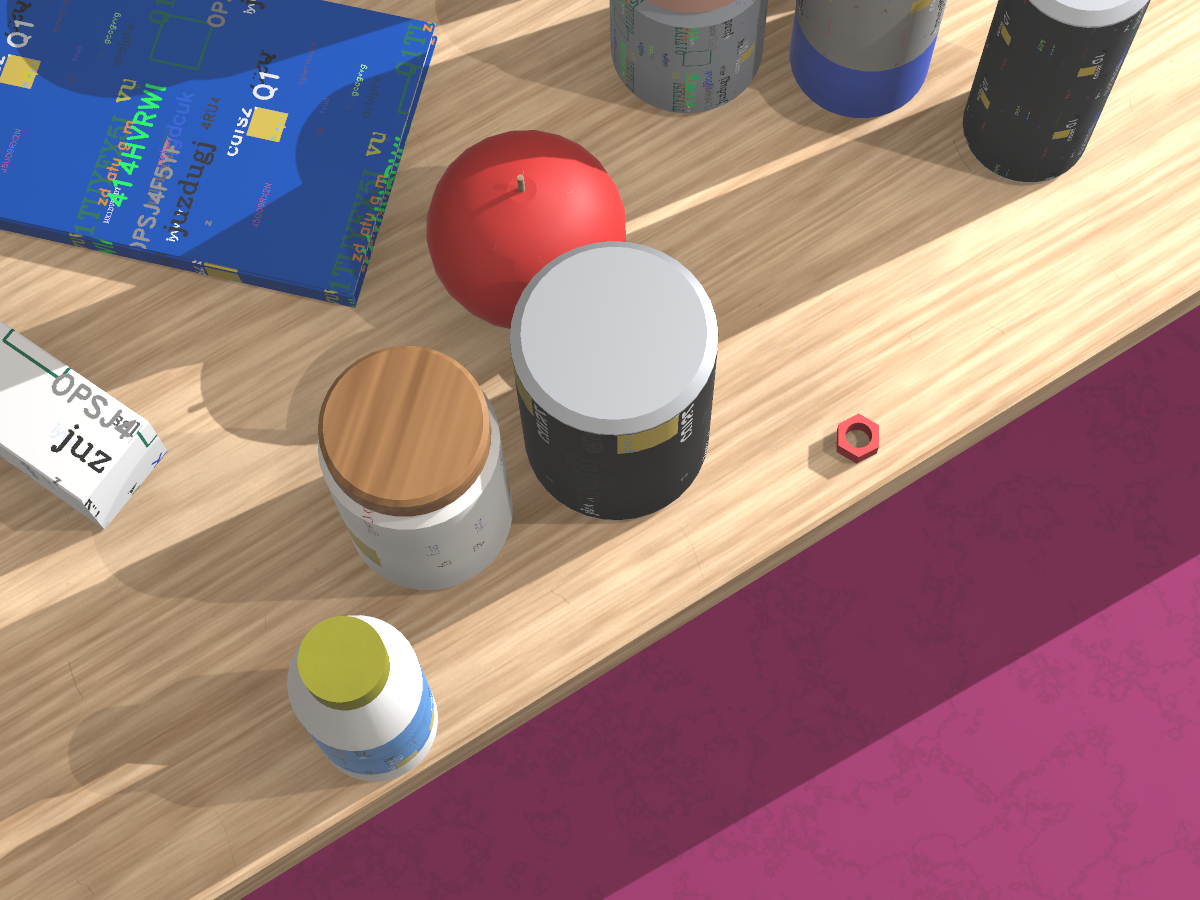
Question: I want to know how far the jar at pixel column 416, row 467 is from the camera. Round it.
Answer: 73 centimetres

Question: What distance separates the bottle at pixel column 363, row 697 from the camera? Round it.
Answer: 71 centimetres

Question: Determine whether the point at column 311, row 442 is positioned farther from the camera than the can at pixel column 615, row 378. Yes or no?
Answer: yes

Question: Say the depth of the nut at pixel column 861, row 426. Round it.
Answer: 84 centimetres

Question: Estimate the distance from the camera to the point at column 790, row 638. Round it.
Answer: 176 centimetres

